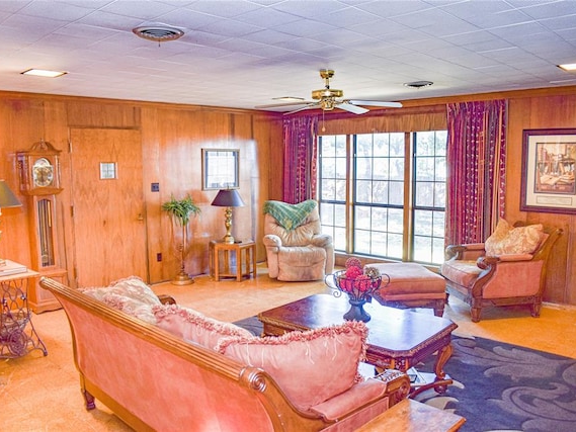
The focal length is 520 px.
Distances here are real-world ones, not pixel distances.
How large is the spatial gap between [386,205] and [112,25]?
525 centimetres

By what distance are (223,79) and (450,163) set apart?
127 inches

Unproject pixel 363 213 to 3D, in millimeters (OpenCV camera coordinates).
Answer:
(1142, -30, 7783)

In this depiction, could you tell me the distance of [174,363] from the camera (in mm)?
2305

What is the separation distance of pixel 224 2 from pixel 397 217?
17.5 ft

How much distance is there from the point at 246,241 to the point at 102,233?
6.71ft

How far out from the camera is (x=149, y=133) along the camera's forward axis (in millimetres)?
6732

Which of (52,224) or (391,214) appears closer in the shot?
(52,224)

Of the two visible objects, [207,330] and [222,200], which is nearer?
[207,330]

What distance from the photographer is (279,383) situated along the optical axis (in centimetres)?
210

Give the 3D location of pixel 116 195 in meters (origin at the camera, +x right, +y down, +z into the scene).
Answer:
(-2.15, -0.25, 6.45)

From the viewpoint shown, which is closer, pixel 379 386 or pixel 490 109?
pixel 379 386

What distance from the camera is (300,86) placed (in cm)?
543

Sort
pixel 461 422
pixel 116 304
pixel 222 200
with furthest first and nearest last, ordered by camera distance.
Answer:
pixel 222 200, pixel 116 304, pixel 461 422

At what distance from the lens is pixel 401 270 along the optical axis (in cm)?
528

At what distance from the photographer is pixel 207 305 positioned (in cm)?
590

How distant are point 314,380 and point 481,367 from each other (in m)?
2.49

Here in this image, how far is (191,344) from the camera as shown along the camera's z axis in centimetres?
212

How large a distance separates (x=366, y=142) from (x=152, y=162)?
3083mm

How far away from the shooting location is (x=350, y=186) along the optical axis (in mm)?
7820

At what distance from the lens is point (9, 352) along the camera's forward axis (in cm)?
439

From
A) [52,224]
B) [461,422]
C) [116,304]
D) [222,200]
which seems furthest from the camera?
[222,200]

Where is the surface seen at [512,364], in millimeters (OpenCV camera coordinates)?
(1811, 1200, 4187)
